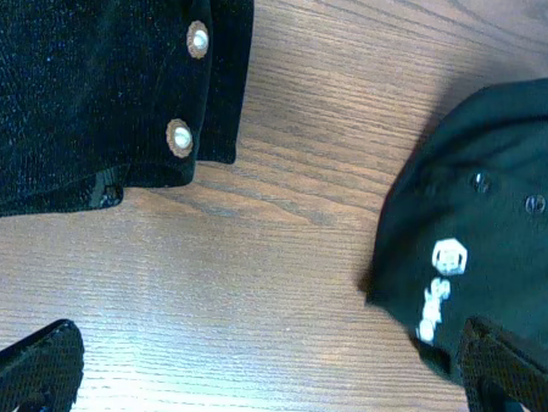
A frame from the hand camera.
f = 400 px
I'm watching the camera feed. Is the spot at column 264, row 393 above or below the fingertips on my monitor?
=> Below.
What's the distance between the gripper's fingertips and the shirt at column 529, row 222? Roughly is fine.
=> 11 inches.
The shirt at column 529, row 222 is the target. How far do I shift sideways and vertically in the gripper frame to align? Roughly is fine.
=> 8 inches right, then 3 inches down.
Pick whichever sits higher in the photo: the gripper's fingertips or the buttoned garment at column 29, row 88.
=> The buttoned garment at column 29, row 88.
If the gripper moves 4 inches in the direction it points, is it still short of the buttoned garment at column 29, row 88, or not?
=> Yes.
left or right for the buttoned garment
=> Left.
